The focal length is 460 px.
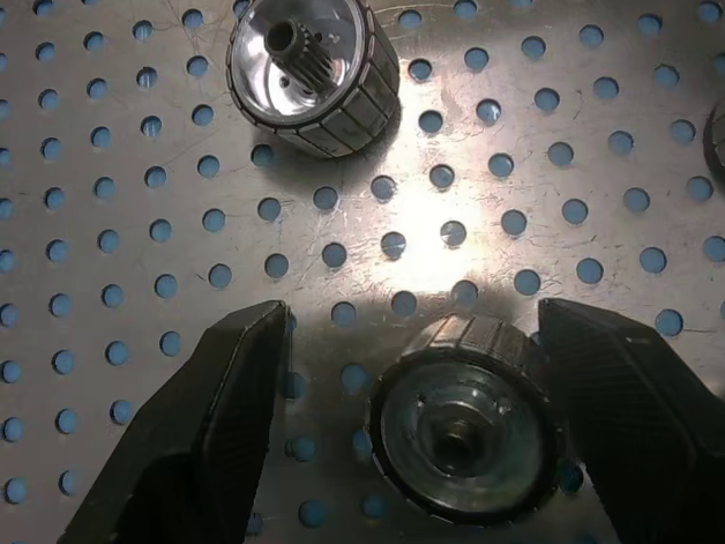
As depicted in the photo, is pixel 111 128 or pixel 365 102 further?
pixel 111 128

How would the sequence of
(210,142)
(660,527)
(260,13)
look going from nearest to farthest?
1. (660,527)
2. (260,13)
3. (210,142)

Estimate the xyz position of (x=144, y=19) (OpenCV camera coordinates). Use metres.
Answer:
(-0.063, -0.074, 0.131)

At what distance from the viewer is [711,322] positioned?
102 mm

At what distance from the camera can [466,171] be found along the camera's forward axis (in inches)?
4.43

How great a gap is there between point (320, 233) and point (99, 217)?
62 millimetres

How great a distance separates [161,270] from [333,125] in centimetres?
6.0

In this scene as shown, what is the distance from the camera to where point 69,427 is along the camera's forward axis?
11.7 centimetres

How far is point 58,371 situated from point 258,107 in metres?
0.087

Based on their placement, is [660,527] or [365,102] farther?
[365,102]

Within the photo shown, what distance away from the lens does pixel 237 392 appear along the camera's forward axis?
0.237ft

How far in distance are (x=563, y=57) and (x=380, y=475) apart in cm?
11.3

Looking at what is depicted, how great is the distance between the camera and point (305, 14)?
0.318 feet

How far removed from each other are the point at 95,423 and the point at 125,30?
111 mm

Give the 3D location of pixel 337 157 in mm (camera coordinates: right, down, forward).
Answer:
(-6, -29, 117)

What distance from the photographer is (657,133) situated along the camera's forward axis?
109 mm

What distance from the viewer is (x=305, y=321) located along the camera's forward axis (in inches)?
4.41

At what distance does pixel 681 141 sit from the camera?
0.108m

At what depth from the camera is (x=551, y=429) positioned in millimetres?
74

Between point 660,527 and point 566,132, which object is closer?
point 660,527

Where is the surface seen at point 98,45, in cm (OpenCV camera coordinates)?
(-7.7, -6.7, 13.2)

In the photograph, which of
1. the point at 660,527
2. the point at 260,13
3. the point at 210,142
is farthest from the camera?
the point at 210,142

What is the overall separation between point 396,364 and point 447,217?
0.142ft
